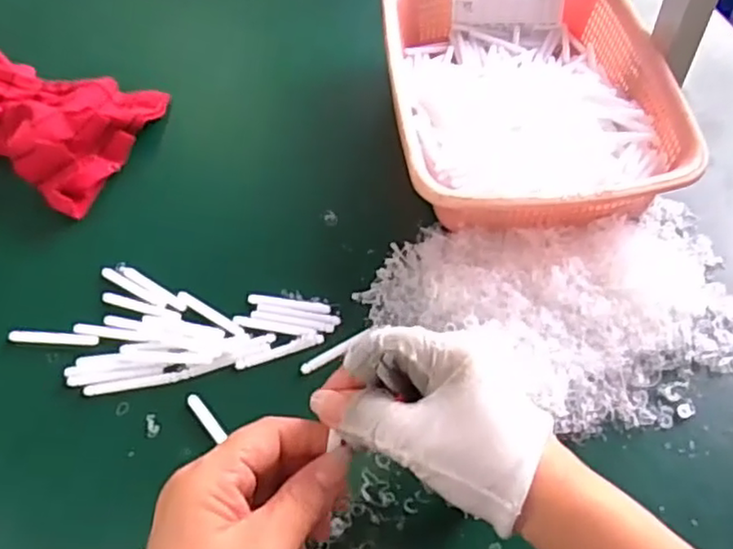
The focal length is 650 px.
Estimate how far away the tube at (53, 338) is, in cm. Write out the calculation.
Opposite edges: (7, 336), (99, 340)
Physical size ≈ 6.3 cm
Size in pixels = sqrt((99 - 7)^2 + (340 - 336)^2) = 92 px
Distance from the camera = focal length * physical size / size in pixels = 650 * 6.3 / 92 = 44.5 cm
